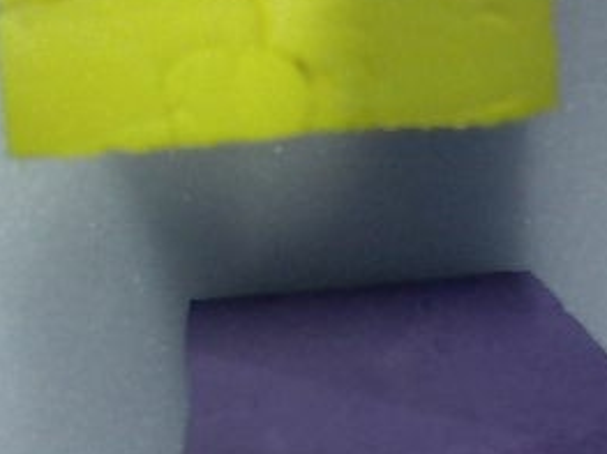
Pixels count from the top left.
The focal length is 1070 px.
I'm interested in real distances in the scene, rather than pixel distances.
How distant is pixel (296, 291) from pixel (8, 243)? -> about 4.8 centimetres
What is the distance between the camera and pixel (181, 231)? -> about 17.4 centimetres
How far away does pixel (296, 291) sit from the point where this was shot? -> about 18.0 centimetres
